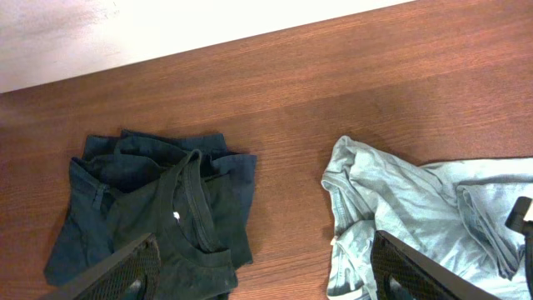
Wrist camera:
To grab the navy garment @ (139, 154), do I steer left or right? Reply in plain English.
Answer: Left for the navy garment @ (139, 154).
Robot self-check: advance 10 cm in gripper direction; still short of the navy garment @ (139, 154)? Reply YES or NO.
Answer: YES.
